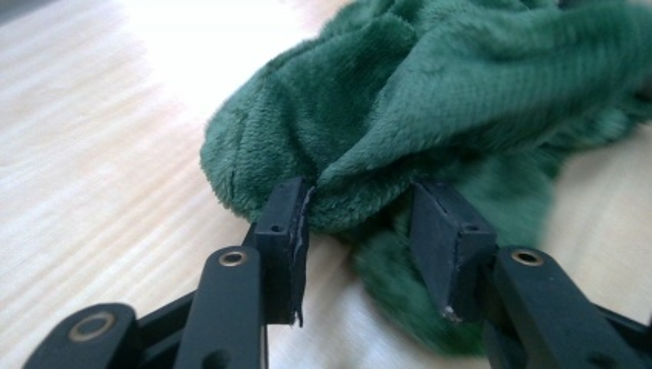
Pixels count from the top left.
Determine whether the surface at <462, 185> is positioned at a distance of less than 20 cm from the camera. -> yes
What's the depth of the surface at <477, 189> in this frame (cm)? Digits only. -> 9.9
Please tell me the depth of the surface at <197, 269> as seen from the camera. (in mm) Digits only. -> 138
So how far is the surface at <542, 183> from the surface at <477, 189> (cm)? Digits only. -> 2.4
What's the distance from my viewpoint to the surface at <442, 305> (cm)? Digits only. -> 7.8
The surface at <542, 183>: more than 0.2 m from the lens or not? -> no
